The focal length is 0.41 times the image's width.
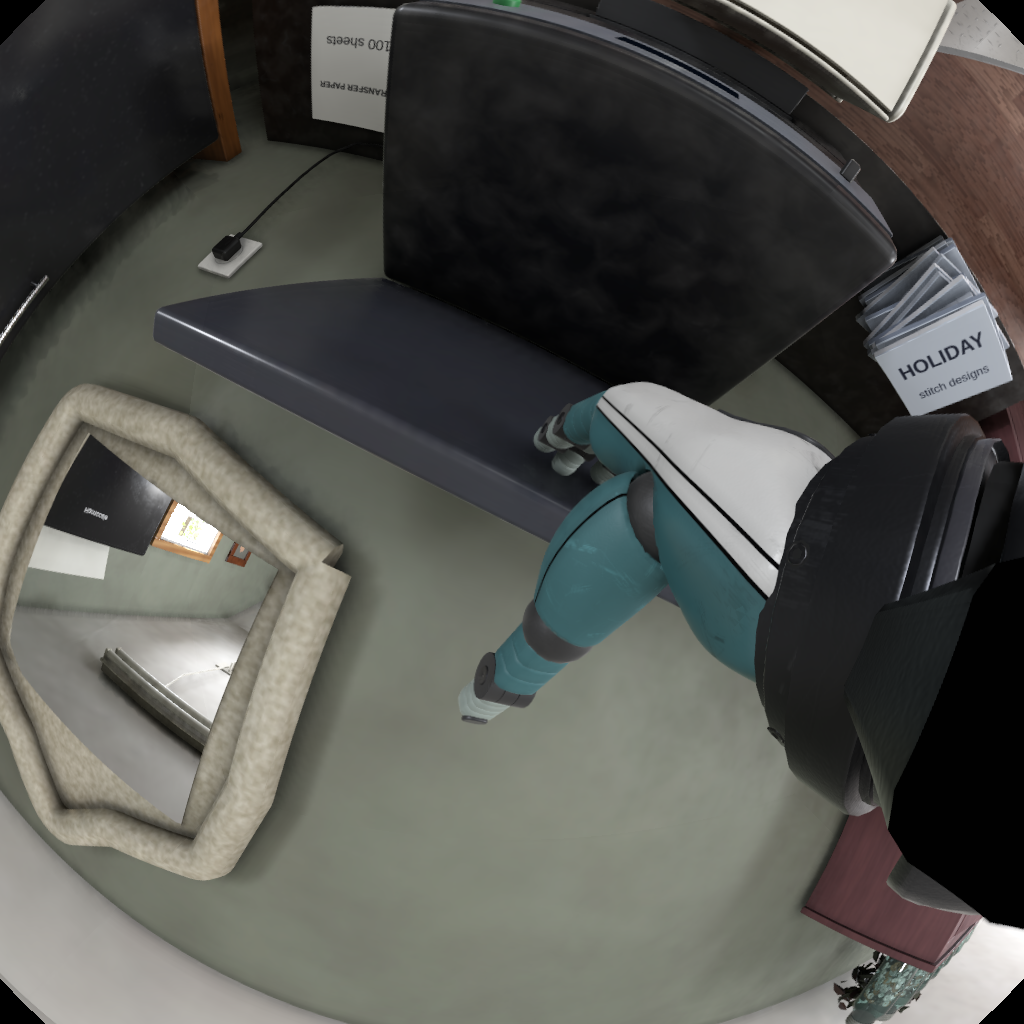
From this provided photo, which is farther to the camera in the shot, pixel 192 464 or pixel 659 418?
pixel 192 464

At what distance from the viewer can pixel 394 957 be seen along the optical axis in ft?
0.99

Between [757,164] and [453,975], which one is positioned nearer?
[757,164]

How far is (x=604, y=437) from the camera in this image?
11.6 centimetres

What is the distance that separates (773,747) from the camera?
18.97 inches

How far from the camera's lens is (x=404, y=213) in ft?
1.21

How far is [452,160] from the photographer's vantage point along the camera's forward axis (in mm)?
290

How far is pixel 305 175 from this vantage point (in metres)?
0.55

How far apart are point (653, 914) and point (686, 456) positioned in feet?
2.27

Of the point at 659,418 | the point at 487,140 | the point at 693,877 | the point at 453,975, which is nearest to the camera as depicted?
the point at 659,418

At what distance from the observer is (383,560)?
43.5 centimetres

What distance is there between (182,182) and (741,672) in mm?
1143

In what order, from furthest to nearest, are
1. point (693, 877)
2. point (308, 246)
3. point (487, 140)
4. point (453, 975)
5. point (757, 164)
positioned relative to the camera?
point (308, 246)
point (693, 877)
point (453, 975)
point (487, 140)
point (757, 164)

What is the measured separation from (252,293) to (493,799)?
547 millimetres

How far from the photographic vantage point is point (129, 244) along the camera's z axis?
0.44 m

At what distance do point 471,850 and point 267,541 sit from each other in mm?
412

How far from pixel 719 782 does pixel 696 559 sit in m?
0.60

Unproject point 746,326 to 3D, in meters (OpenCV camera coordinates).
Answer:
(0.227, -0.180, 0.333)

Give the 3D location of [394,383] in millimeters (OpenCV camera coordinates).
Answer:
(-68, -74, 227)

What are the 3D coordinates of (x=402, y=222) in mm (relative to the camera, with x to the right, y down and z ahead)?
(-123, -326, 381)

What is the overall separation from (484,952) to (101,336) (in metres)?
1.07

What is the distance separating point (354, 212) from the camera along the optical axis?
54.6 centimetres

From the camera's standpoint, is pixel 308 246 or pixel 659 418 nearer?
pixel 659 418
